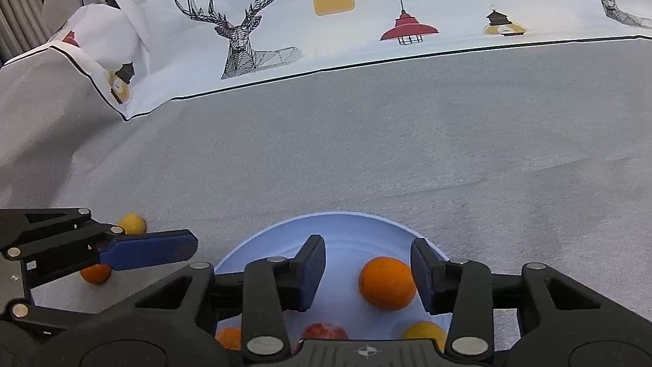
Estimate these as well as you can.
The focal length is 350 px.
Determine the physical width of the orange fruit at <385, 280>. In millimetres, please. The orange fruit at <385, 280>: about 37 mm.
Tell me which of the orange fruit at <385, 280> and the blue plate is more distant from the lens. I'd go with the blue plate.
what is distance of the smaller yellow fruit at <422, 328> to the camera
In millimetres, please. I'd say 187 mm.
